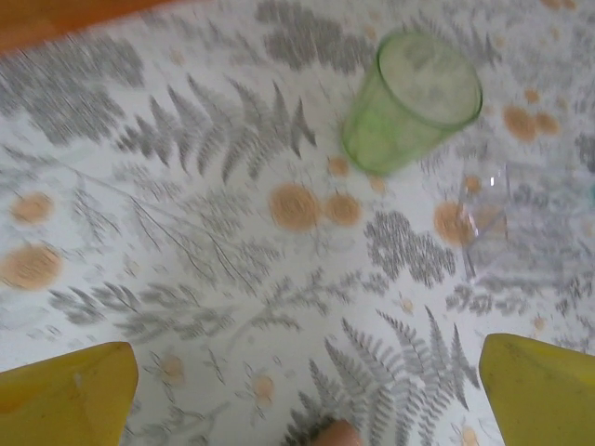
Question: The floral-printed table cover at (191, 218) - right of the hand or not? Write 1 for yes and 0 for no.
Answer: 0

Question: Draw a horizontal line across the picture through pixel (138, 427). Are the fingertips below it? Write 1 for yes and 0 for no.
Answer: 0

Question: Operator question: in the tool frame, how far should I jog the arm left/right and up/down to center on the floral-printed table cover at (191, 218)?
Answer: left by 3.2 inches / down by 1.5 inches

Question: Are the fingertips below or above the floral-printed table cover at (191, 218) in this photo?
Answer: below

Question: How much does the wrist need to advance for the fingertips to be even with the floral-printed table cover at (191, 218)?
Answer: about 6.4 inches

